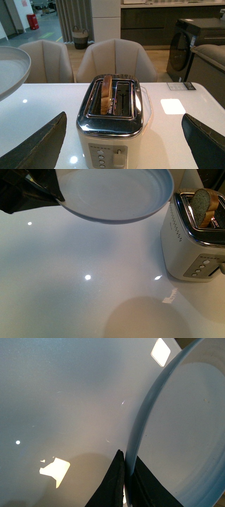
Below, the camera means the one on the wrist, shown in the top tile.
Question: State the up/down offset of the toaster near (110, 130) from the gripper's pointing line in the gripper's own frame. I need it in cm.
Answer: 14.9 down

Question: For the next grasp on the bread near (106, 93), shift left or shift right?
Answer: left

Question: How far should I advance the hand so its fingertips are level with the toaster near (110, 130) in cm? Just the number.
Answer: 12.5

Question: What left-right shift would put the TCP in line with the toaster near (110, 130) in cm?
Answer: 1.2 to the left

